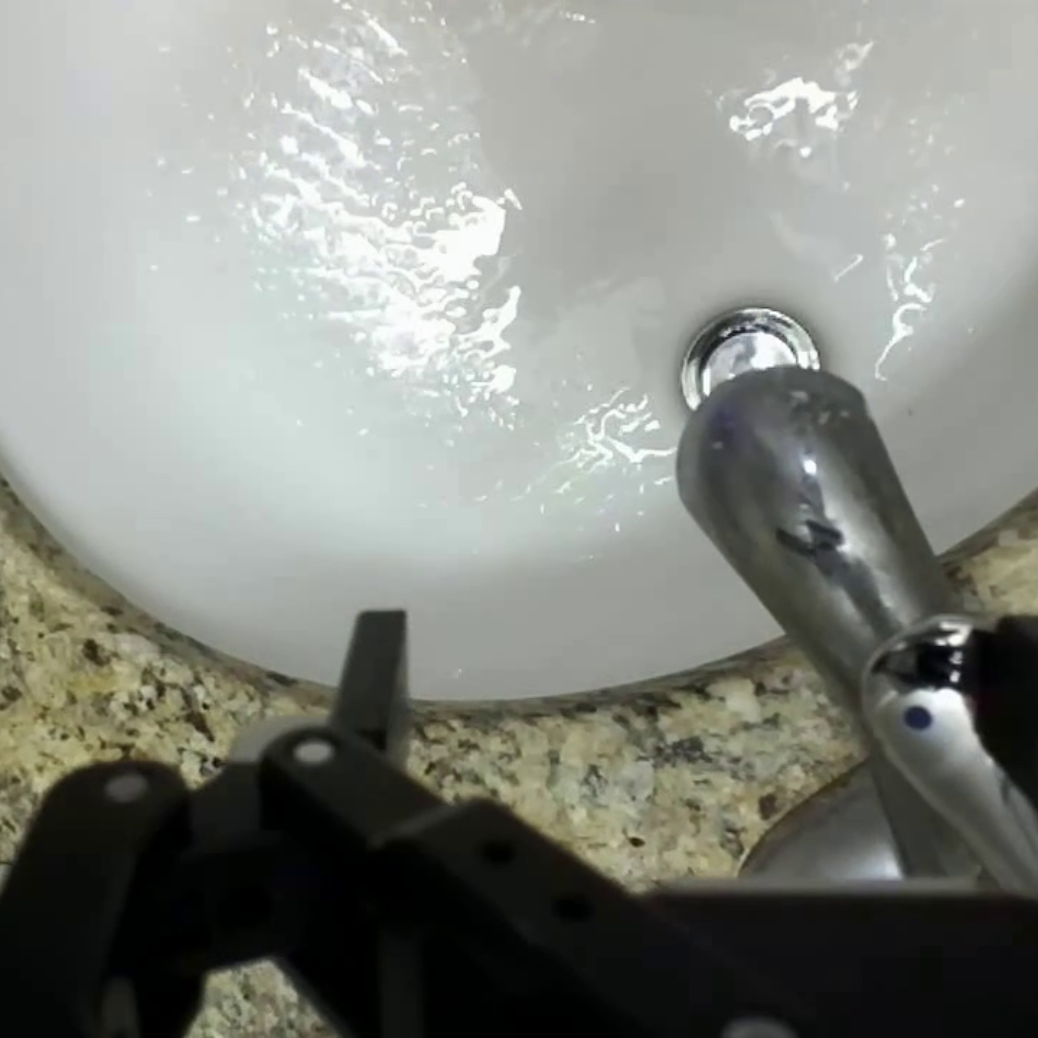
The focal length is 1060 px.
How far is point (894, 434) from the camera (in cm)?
27.3
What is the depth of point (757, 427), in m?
0.208
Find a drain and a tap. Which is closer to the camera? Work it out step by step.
Drain: pixel (751, 340), depth ≈ 27.3 cm
Tap: pixel (796, 499), depth ≈ 20.4 cm
Comparison: 20.4 < 27.3
Closer: tap
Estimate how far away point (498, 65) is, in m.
0.267
